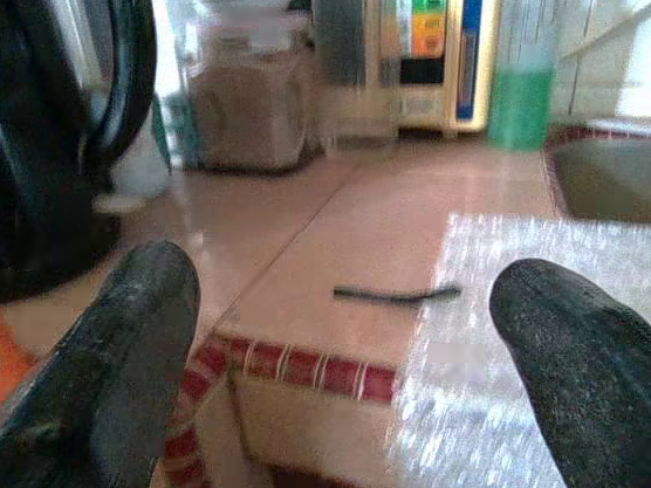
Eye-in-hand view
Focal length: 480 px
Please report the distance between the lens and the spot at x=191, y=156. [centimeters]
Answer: 49.1 cm
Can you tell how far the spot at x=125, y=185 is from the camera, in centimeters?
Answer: 41.3 cm
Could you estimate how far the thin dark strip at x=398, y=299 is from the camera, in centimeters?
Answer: 26.4 cm
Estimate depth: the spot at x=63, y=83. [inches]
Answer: 11.3 in
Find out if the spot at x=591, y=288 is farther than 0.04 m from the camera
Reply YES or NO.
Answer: YES
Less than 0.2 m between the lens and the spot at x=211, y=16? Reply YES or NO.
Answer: NO
